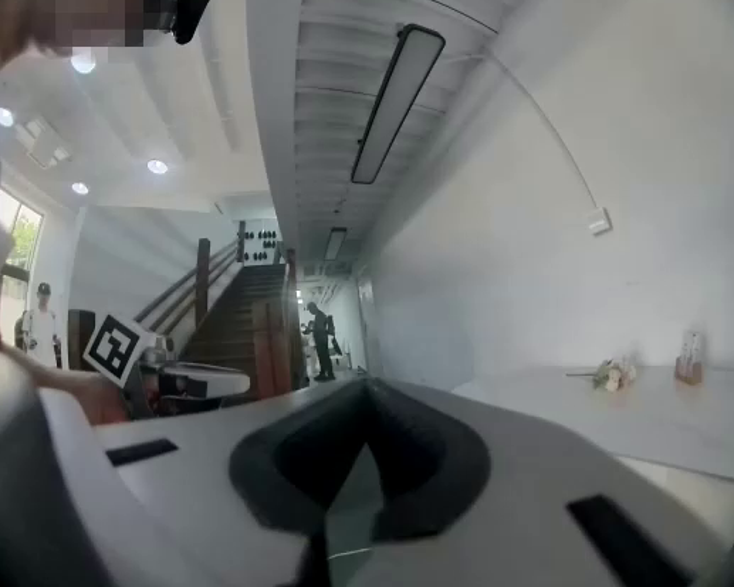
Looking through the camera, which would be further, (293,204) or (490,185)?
(293,204)

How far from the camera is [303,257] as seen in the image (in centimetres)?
433.1

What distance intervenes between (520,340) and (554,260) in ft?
1.572

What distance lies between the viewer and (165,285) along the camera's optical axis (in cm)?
199.9

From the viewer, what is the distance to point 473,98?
101.0 centimetres

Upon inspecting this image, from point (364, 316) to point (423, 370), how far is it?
7.864ft

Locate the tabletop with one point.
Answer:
[670,413]

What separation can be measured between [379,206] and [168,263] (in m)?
2.892

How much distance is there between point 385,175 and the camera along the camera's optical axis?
209.0cm

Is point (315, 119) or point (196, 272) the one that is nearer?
point (315, 119)

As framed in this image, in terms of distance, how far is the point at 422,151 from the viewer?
1.719 meters

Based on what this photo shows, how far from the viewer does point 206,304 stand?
2808 millimetres

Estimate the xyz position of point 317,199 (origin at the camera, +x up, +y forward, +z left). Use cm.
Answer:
(114.8, 241.0, 60.8)

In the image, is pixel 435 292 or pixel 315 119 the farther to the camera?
pixel 435 292

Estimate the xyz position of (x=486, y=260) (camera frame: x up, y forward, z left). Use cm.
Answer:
(20.1, 124.6, -75.8)

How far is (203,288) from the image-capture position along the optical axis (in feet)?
9.218

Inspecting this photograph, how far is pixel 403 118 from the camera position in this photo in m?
1.033

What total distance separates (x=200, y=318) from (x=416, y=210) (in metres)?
3.260
